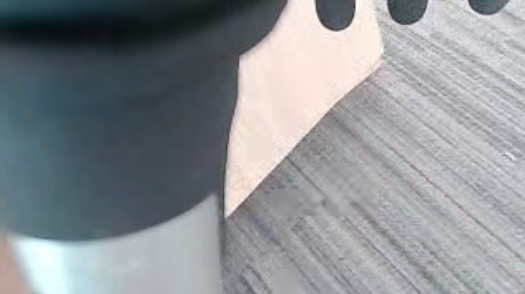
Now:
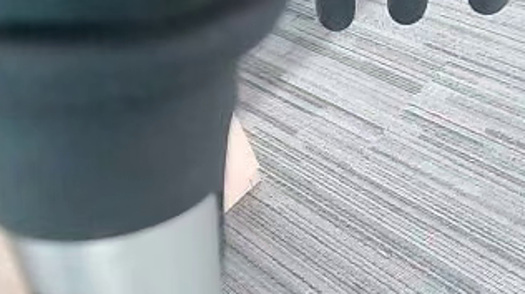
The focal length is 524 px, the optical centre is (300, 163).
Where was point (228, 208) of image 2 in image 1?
[341, 92]
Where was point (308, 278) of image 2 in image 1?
[424, 173]
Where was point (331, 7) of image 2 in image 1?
on the gripper
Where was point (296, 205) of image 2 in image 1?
[416, 96]
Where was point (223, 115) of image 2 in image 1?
on the gripper
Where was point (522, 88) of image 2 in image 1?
out of view
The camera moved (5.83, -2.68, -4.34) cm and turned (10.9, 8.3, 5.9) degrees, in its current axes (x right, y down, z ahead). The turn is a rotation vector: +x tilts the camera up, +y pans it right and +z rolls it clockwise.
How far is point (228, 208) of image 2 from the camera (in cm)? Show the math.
In image 1: (341, 92)
Lens distortion: small
Without the rotation = (341, 92) rotated by (-10.9, -8.3, -5.9) degrees = (263, 192)
Disparity in x = 263 - 228 = 35 px
Pixels from centre = 263 - 300 = -37 px
Depth = (focal length × move right - pixels from centre × move ahead) / disparity = (524 × 5.83 - (-37) × (-4.34)) / 35 = (3054.92 - 160.58) / 35 = 2894.34 / 35 = 82.7 cm
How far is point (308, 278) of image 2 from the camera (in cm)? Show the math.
In image 1: (424, 173)
Lens distortion: small
Without the rotation = (424, 173) rotated by (-10.9, -8.3, -5.9) degrees = (353, 264)
Disparity in x = 353 - 308 = 45 px
Pixels from centre = 353 - 300 = 53 px
Depth = (focal length × move right - pixels from centre × move ahead) / disparity = (524 × 5.83 - 53 × (-4.34)) / 45 = (3054.92 - (-230.02)) / 45 = 3284.94 / 45 = 73.0 cm
